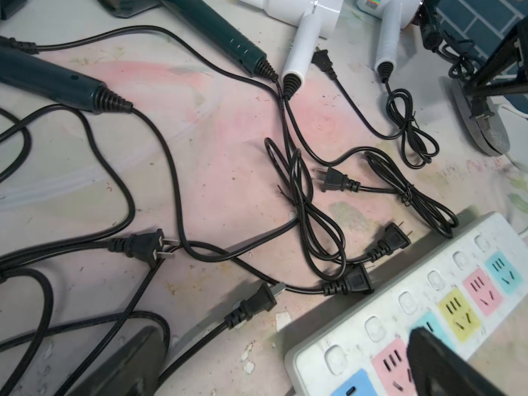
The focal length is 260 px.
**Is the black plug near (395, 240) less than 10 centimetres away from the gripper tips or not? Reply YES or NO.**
NO

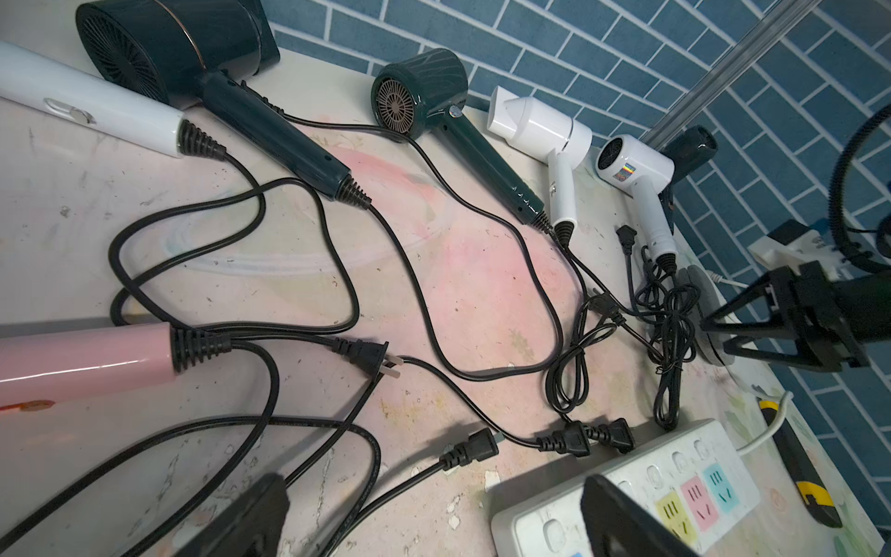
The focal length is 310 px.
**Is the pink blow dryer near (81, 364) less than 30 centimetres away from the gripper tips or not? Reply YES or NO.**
YES

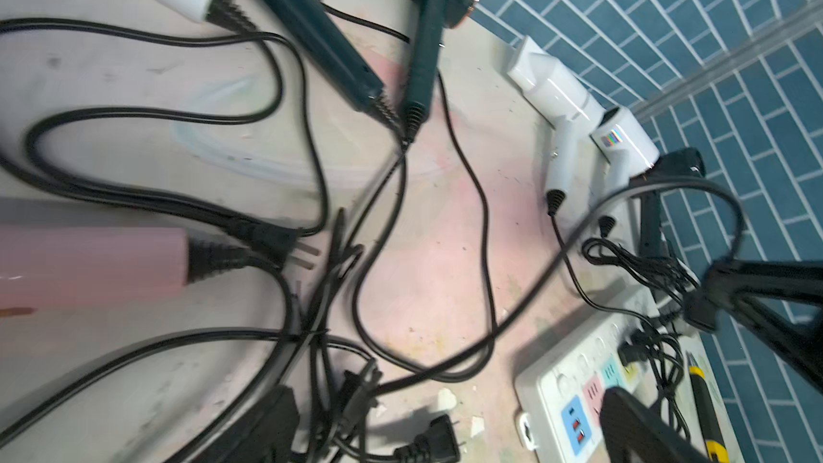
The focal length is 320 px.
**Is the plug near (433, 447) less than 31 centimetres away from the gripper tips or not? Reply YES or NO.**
YES

